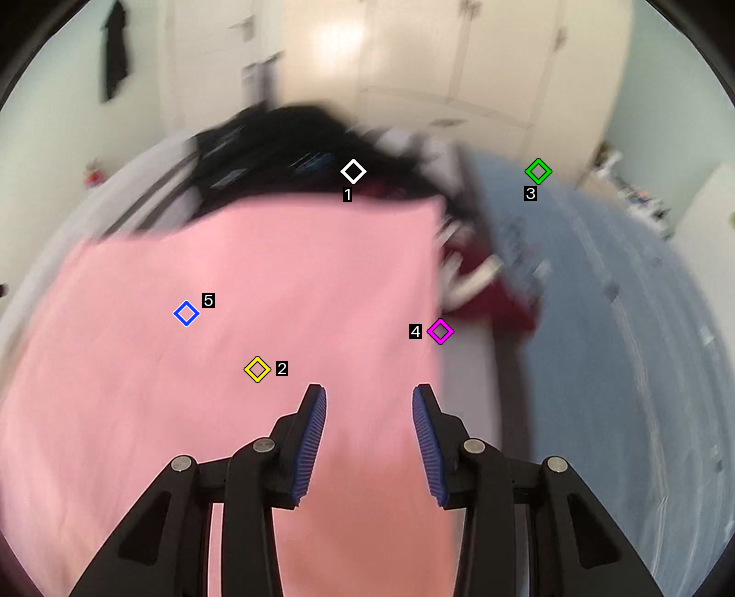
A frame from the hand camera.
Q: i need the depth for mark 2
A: About 21.7 centimeters
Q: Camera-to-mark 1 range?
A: About 32.0 centimeters
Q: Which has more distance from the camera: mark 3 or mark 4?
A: Mark 3
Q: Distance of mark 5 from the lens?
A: About 24.1 centimeters
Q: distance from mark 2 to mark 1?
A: About 25.6 centimeters
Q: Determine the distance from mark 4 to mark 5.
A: About 24.7 centimeters
